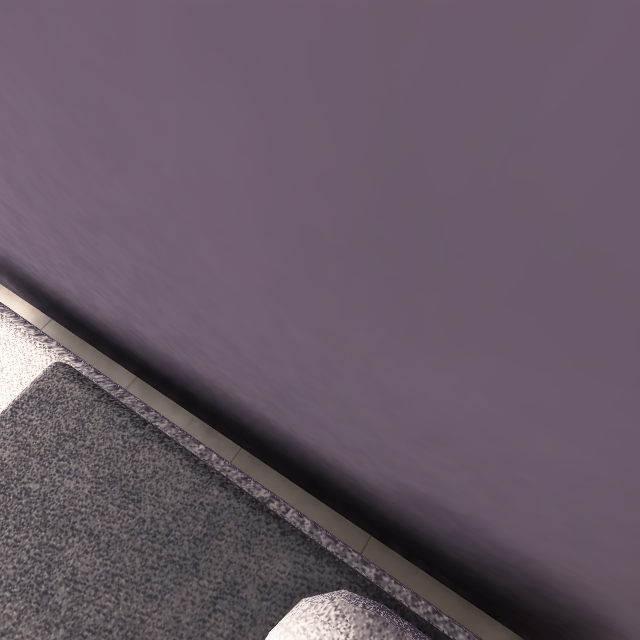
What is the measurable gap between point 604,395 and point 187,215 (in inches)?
14.16

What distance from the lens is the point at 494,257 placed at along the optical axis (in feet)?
0.868

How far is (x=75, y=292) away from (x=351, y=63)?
1.032m

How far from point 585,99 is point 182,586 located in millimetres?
782

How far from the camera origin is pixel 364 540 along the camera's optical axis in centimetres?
130.4

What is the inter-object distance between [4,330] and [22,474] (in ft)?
1.283

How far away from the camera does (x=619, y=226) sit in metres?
0.208

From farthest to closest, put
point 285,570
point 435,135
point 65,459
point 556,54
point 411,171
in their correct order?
1. point 65,459
2. point 285,570
3. point 411,171
4. point 435,135
5. point 556,54

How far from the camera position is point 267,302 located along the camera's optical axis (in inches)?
19.52

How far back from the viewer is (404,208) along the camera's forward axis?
0.906 feet

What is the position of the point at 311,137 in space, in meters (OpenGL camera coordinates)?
(-0.005, 0.103, -0.276)

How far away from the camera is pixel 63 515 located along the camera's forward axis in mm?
794

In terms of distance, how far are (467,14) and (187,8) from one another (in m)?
0.154

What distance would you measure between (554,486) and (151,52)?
0.462 m

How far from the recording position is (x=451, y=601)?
3.978ft

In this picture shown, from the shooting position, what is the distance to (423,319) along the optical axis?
35.2 centimetres

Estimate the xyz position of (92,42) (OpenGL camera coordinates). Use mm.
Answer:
(-152, 186, -328)

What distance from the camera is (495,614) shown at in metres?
1.124

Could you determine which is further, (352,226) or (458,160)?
(352,226)

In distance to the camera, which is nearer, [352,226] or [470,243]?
[470,243]

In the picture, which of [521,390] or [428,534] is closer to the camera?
[521,390]

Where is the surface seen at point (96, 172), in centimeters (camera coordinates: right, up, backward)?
(-22.6, 14.9, -49.5)

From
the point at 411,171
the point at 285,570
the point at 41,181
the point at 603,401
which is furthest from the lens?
the point at 285,570
